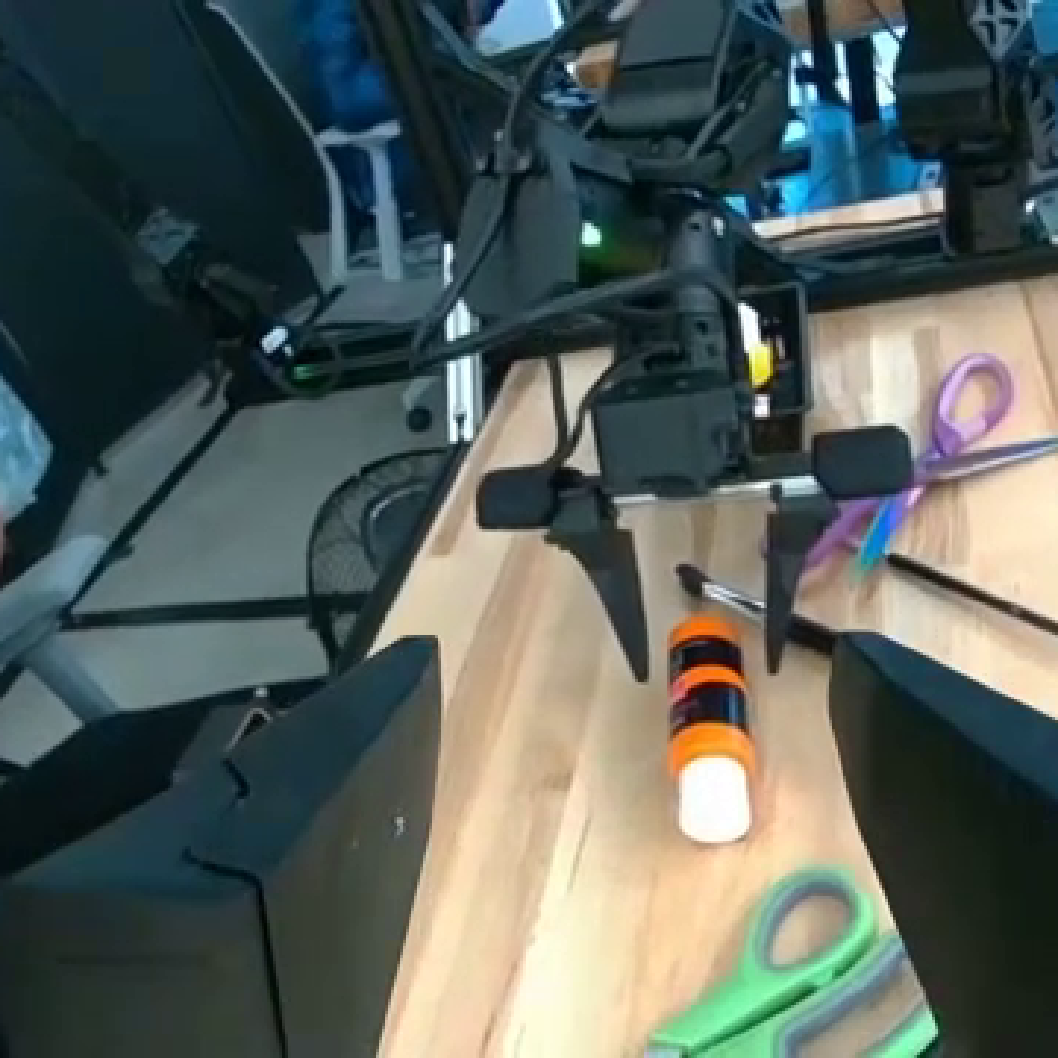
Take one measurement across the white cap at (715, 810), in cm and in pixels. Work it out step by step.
Physical size: about 3.2 cm
Opposite edges: (715, 756), (715, 841)
Size in the image = 841 - 756 = 85 px
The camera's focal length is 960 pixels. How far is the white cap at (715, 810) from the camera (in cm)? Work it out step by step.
Distance = focal length * physical size / size in the image = 960 * 3.2 / 85 = 36.1 cm
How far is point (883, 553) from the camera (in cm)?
47.0
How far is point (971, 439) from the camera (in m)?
0.520
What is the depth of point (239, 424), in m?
2.862
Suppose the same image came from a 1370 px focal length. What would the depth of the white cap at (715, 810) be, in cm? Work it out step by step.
Distance = focal length * physical size / size in the image = 1370 * 3.2 / 85 = 51.6 cm
